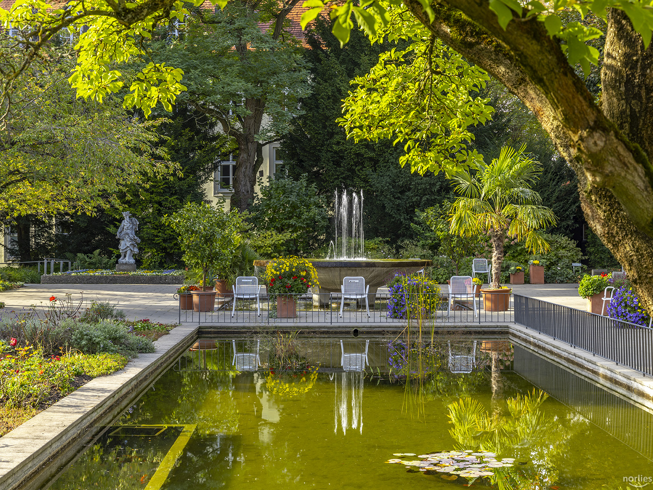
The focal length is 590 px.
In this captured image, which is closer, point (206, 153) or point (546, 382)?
point (546, 382)

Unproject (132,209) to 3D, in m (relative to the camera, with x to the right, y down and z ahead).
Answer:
(-8.09, -1.48, 24.66)

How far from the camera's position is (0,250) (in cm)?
2916

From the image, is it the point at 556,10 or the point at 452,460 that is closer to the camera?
the point at 556,10

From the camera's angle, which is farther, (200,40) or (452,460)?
(200,40)

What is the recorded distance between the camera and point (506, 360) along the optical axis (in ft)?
30.9

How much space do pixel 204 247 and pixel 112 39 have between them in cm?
913

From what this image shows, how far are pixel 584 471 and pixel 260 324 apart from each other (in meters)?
7.52

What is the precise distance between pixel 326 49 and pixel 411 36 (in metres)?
20.6

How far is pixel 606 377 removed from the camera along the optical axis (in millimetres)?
7710

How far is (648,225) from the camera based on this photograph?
1.76m

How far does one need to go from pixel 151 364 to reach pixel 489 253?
49.0 feet

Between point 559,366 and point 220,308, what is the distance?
8.07m

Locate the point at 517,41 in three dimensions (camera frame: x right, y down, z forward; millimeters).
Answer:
(590, -631, 1821)

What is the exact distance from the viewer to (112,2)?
3180mm

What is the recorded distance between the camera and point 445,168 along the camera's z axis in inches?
235

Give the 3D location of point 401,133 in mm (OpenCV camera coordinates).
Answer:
(806, -1201, 6336)

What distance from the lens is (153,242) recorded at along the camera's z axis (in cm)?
2500

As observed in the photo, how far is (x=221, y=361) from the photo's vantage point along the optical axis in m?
9.34

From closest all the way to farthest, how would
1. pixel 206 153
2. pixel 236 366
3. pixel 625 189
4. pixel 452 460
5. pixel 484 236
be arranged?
pixel 625 189 → pixel 452 460 → pixel 236 366 → pixel 484 236 → pixel 206 153

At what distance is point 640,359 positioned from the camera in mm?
7324

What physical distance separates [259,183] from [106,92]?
70.2ft

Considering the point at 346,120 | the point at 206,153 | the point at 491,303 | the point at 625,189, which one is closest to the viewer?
the point at 625,189
